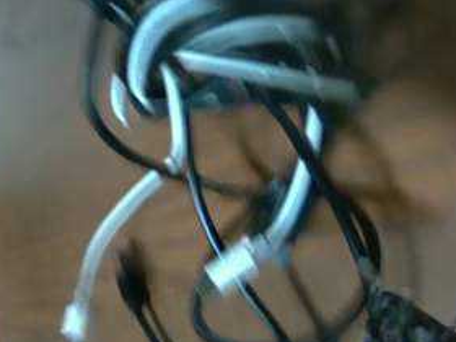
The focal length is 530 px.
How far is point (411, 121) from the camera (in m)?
0.184
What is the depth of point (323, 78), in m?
0.172
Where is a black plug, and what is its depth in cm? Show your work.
Position in the image: (132, 277)
Edges: (127, 249), (137, 313)
Apparent span = √((137 − 127)² + (313 − 249)²) = 65 px
Physical span ≈ 3.6 cm
Distance from the camera = focal length × physical span ÷ apparent span = 530 × 3.6 ÷ 65 = 29.4 cm
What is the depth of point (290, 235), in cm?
21.1
